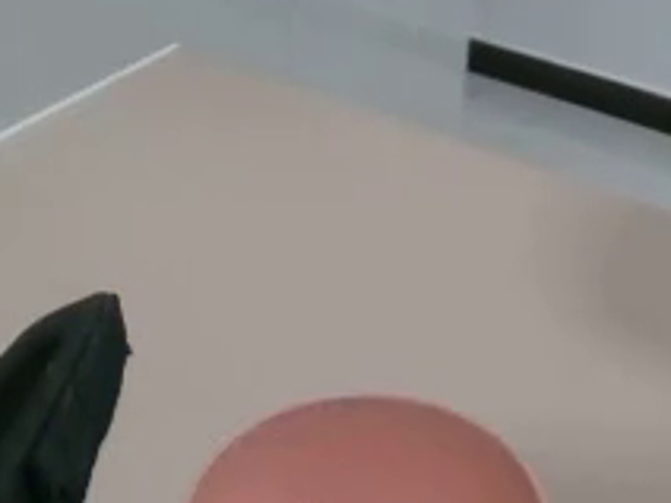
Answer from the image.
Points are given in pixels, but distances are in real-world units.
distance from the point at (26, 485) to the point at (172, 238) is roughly 64.3 centimetres
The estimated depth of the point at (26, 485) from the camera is 10.1 centimetres.
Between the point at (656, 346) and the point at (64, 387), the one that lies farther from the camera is the point at (656, 346).
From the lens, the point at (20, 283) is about 69.8 centimetres away.
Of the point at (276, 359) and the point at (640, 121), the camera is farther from the point at (640, 121).
